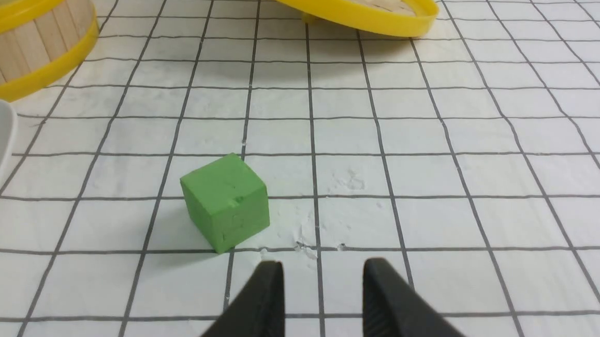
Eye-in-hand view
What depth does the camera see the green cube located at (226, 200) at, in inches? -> Somewhere near 9.6 in.
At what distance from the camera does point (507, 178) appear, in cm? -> 31.1 cm from the camera.
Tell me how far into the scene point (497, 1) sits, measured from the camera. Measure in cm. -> I'd say 50.8 cm.
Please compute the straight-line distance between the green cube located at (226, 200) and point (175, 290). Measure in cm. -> I get 5.5 cm.
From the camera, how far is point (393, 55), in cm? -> Approximately 42.7 cm.
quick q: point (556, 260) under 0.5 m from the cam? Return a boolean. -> True
